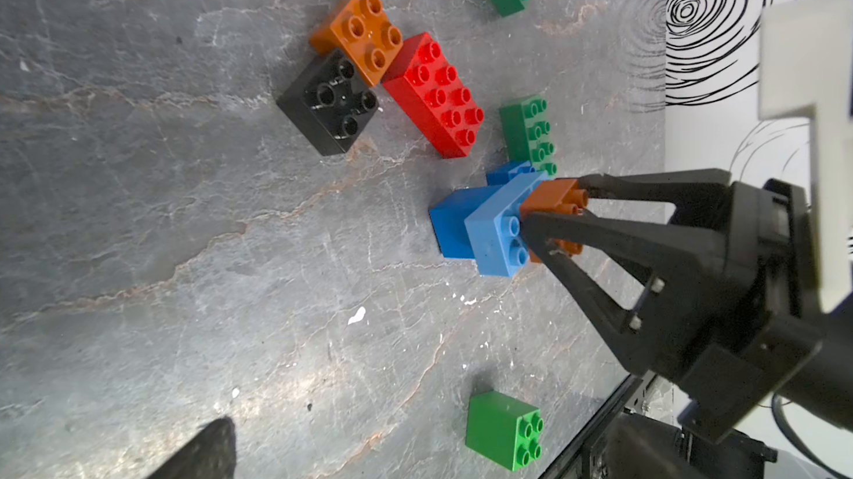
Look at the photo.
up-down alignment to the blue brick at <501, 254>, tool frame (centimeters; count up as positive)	-2.0
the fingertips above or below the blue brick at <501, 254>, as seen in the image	below
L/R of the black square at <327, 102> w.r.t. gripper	left
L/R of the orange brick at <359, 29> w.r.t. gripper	left
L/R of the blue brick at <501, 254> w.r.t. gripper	right
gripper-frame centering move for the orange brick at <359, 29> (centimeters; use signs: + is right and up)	[-2.7, 7.8]
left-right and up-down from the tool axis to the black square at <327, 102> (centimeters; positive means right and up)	[-3.9, 5.3]
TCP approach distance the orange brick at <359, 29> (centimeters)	13.0
